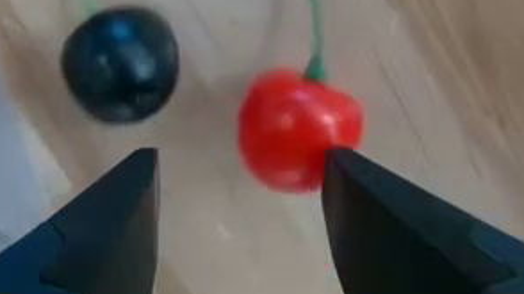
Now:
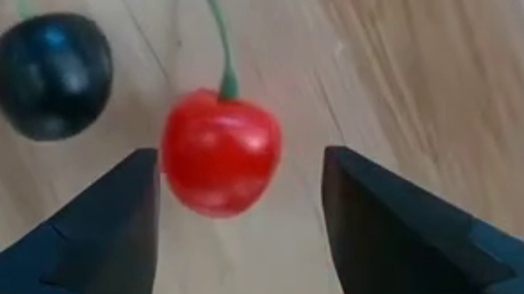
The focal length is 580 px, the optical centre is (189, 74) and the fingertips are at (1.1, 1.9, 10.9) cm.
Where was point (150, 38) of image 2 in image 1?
[210, 26]
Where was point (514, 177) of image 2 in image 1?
out of view
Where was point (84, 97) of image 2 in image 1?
[152, 83]
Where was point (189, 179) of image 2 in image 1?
[266, 157]
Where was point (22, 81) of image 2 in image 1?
[93, 71]
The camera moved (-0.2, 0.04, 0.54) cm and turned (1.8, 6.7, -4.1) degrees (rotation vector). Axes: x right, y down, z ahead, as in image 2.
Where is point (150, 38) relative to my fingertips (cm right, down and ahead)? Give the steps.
In image 1: (210, 26)
Lens distortion: small
Corrected for the turn = (210, 26) rotated by (-1.8, -6.7, 4.1) degrees = (145, 43)
Parallax in x = 145 − 150 = -5 px, too small to triangulate
Estimated depth ≈ 12.5 cm
Right of the camera = (x − centre x) × depth ÷ focal length = (150 − 189) × 12.5 ÷ 580 = -0.8 cm
Down from the camera = (y − centre y) × depth ÷ focal length = (38 − 74) × 12.5 ÷ 580 = -0.8 cm
From the fingertips = (right, down, depth) − fingertips = (-0.8, -0.8, 12.5) − (1.1, 1.9, 10.9) = (-1.9, -2.7, 1.6) cm
If I closed now, would that point be between the fingertips? no
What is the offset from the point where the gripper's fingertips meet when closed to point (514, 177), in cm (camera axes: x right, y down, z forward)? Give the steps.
In image 1: out of view, so can't triangulate
Estimated depth ≈ 12.3 cm
Right of the camera = (x − centre x) × depth ÷ focal length = (514 − 189) × 12.3 ÷ 580 = 6.9 cm
Down from the camera = (y − centre y) × depth ÷ focal length = (177 − 74) × 12.3 ÷ 580 = 2.2 cm
From the fingertips = (right, down, depth) − fingertips = (6.9, 2.2, 12.3) − (1.1, 1.9, 10.9) = (5.8, 0.3, 1.4) cm
If I closed now, would that point be between the fingertips? no
